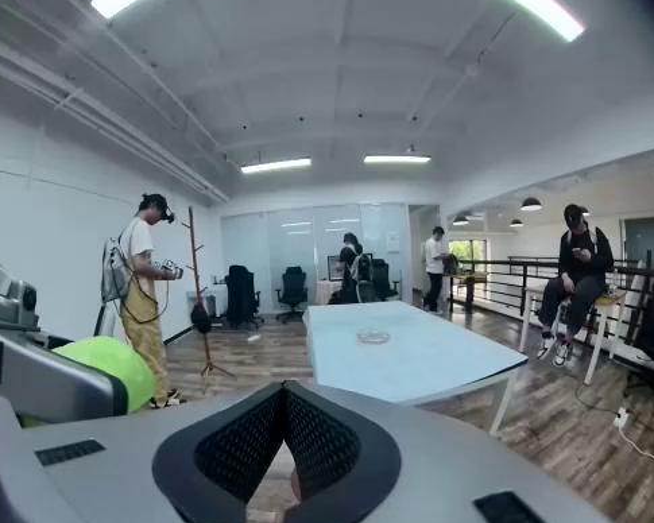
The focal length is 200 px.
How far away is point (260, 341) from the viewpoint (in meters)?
2.516

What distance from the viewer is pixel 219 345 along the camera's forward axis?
237.1 centimetres

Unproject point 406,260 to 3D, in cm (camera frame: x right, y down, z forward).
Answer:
(174.9, -3.0, 445.6)

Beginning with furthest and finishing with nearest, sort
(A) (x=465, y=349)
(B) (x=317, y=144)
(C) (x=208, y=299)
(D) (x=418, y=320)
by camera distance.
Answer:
(B) (x=317, y=144) > (C) (x=208, y=299) > (D) (x=418, y=320) > (A) (x=465, y=349)

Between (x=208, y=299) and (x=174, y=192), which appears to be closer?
(x=174, y=192)

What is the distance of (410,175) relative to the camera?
4.425 metres

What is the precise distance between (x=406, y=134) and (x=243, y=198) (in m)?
3.614

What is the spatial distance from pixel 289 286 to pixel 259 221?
1.564m

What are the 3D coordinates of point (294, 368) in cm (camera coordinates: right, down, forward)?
(-30.8, 110.3, 190.4)

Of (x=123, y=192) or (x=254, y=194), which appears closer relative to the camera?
(x=123, y=192)

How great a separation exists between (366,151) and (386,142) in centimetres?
47.4

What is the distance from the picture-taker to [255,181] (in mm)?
4166

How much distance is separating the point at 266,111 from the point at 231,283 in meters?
2.929

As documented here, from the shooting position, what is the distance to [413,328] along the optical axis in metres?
0.962

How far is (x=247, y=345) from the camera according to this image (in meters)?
2.395

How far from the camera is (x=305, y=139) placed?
3.737 metres

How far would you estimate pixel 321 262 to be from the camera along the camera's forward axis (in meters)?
4.340

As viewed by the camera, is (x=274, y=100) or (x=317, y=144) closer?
(x=274, y=100)

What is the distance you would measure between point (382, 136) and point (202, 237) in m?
4.104

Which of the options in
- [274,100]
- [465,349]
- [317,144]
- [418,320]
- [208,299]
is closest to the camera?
[465,349]

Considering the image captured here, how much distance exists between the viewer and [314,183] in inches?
168.21

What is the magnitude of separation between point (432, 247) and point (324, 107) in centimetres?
311.6

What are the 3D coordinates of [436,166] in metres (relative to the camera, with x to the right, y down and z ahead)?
(2.574, -2.209, 4.437)
